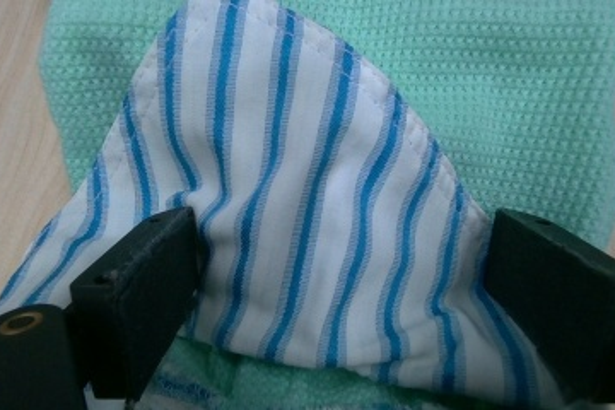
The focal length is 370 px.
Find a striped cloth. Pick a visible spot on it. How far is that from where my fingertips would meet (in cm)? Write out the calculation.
Where the fingertips would meet: pixel (340, 229), depth ≈ 11.4 cm
Striped cloth: pixel (267, 134), depth ≈ 9.2 cm
Ahead = object depth - fingertip depth = 9.2 - 11.4 = -2.2 cm
Right of the fingertips ≈ -2.0 cm
Down from the fingertips ≈ -2.5 cm
Straight-line distance = sqrt(ahead^2 + right^2 + down^2) = sqrt((-2.2)^2 + (-2.0)^2 + (-2.5)^2) = 3.9 cm
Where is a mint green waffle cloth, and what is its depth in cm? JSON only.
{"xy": [501, 67], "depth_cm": 9.8}
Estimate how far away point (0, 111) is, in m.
0.125
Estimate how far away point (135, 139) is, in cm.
9.5
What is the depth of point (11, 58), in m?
0.129
